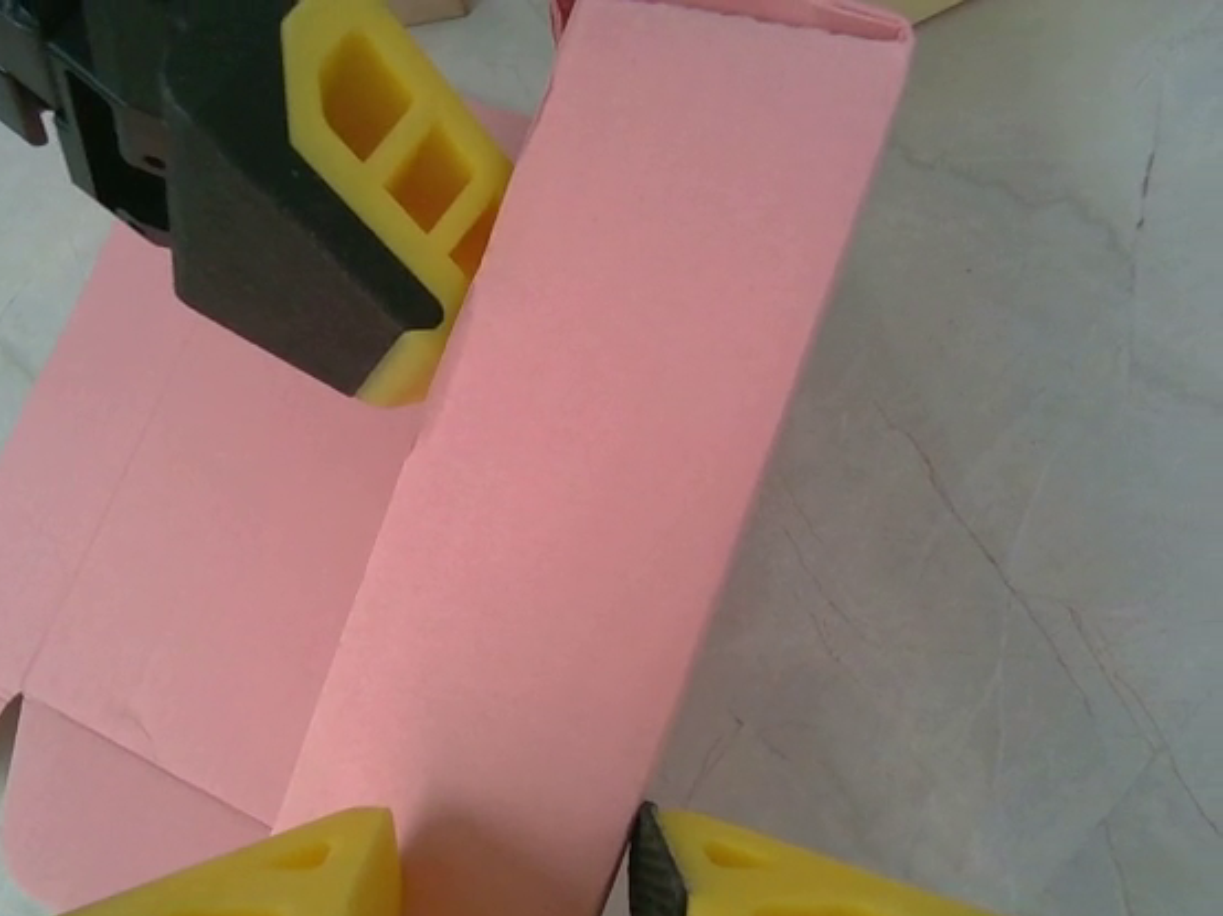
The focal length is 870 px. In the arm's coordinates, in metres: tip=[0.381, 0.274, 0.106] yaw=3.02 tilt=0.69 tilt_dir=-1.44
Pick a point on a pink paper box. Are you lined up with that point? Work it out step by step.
Pink paper box: pixel (268, 601)
Going straight down, the gripper lands at: (520, 859)
Offset right in the image ≈ -0.080 m
Offset up in the image ≈ 0.043 m
Image right, in the arm's axes = (cos(yaw), sin(yaw)) = (cos(3.02), sin(3.02)) = (-0.993, 0.121)
Image up, in the arm's axes = (-sin(yaw), cos(yaw)) = (-0.121, -0.993)
Move = offset right × image right + offset up × image up = -0.080 × (-0.993, 0.121) + 0.043 × (-0.121, -0.993) = (0.074, -0.052) m
New position = tip + move = (0.381, 0.274) + (0.074, -0.052) = (0.455, 0.222) m
Distance to move = √(0.074² + (-0.052)²) = 0.090 m
Lined up (within 0.02 m)? 0.090 ≥ 0.02, so no
